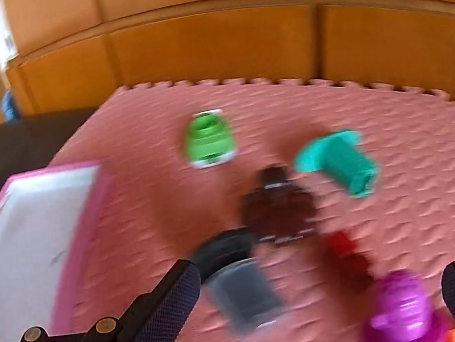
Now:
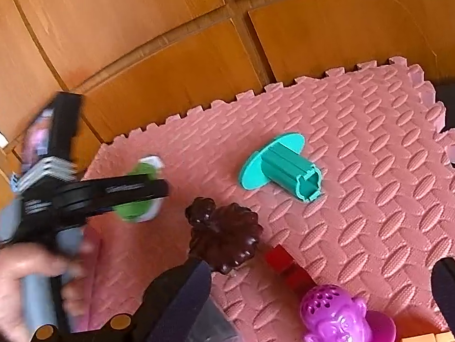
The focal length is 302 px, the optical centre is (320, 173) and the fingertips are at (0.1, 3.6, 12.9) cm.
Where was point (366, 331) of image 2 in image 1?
[429, 319]
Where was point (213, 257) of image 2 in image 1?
[274, 227]
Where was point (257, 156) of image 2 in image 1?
[317, 142]
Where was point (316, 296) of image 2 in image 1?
[395, 279]
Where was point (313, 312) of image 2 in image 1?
[392, 293]
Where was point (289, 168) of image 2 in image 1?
[346, 162]
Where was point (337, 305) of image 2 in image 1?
[416, 289]
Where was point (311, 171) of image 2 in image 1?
[371, 170]
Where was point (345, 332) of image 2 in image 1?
[415, 316]
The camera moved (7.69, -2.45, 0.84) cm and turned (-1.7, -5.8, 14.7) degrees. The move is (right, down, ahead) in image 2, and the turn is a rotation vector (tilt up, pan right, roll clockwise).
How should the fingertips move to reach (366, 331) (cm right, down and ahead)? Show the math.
Match in image 1: (429, 319)
Lens distortion: too large to triangulate
Depth ≈ 14.5 cm
Right of the camera ≈ 2.5 cm
Down from the camera ≈ 8.5 cm
Offset = (right, down, depth) − fingertips = (2.5, 8.5, 14.5) − (0.1, 3.6, 12.9) = (2.4, 4.9, 1.6) cm
Would closing now pinch that exact spot? no
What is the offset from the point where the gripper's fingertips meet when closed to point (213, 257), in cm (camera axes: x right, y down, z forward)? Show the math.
Match in image 1: (274, 227)
Lens distortion: noticeable, but triangulation still works here
Without the rotation = (274, 227) rotated by (1.7, 5.8, -14.7) degrees = (319, 223)
Parallax in x = 319 − 213 = 106 px
Pixels from centre = 319 − 320 = -1 px
Depth = (focal length × move right − pixels from centre × move ahead) ÷ parallax = (302 × 7.69 − (-1) × 0.84) ÷ 106 = (2322.38 − (-0.84)) ÷ 106 = 2323.22 ÷ 106 = 21.9 cm
Right of the camera ≈ -8.3 cm
Down from the camera ≈ 6.6 cm
Offset = (right, down, depth) − fingertips = (-8.3, 6.6, 21.9) − (0.1, 3.6, 12.9) = (-8.4, 3.0, 9.0) cm
Would closing now pinch that exact spot? no
